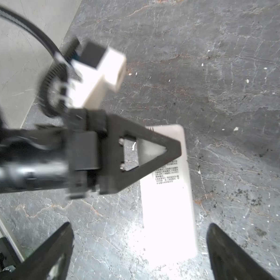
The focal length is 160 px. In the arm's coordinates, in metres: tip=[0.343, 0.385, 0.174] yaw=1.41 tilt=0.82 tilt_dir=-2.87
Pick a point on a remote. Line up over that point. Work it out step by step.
Remote: pixel (168, 213)
Where the gripper would land: (167, 211)
Offset right in the image: about 0.000 m
Offset up in the image: about -0.002 m
Image right, in the arm's axes = (cos(yaw), sin(yaw)) = (cos(1.41), sin(1.41)) = (0.160, 0.987)
Image up, in the arm's axes = (-sin(yaw), cos(yaw)) = (-0.987, 0.160)
Move = offset right * image right + offset up * image up = 0.000 * (0.160, 0.987) + (-0.002) * (-0.987, 0.160) = (0.002, 0.000) m
Target = tip + move = (0.343, 0.385) + (0.002, 0.000) = (0.345, 0.385) m
Distance to move = sqrt(0.002^2 + 0.000^2) = 0.002 m
Lined up to begin with (within 0.02 m)? 0.002 < 0.02, so yes
